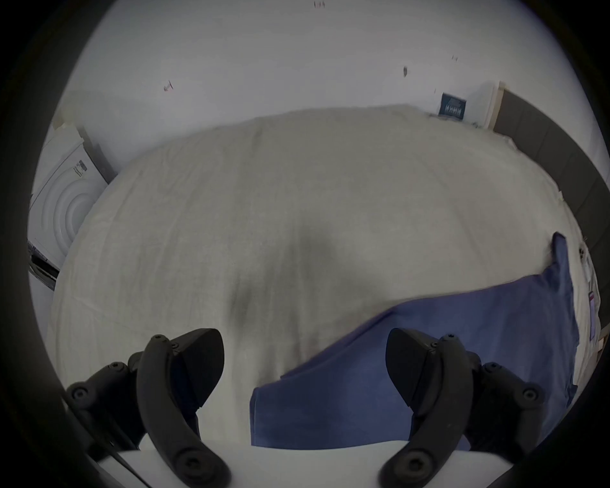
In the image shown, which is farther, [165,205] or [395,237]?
[165,205]

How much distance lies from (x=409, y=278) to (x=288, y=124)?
49.5 cm

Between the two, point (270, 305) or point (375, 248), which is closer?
point (270, 305)

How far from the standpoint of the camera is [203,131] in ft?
1.869

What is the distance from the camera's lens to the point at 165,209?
276 millimetres

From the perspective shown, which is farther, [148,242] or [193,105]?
[193,105]

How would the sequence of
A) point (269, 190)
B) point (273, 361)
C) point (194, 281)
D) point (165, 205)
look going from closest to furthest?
point (273, 361), point (194, 281), point (269, 190), point (165, 205)

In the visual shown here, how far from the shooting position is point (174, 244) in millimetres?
223

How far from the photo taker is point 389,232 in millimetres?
200

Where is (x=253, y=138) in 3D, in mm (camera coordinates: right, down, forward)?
(-132, -271, 408)

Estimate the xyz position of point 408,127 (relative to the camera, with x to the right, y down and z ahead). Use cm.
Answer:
(29.1, -32.9, 39.3)

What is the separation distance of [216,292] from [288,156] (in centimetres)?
26.7

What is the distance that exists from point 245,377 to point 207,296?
9.4 centimetres

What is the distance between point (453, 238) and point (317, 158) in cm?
25.5

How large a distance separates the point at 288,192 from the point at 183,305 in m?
0.202

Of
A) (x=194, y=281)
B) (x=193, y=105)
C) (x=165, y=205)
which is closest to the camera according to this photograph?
(x=194, y=281)

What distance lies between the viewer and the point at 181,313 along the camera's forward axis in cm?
16.5

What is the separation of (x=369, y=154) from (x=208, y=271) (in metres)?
0.326

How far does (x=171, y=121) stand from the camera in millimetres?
553

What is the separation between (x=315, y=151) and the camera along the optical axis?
1.060 ft

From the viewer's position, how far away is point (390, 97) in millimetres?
551

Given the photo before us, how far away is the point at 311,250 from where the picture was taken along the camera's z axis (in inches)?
7.72

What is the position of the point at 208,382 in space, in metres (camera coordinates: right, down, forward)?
(-0.048, 0.069, 0.065)
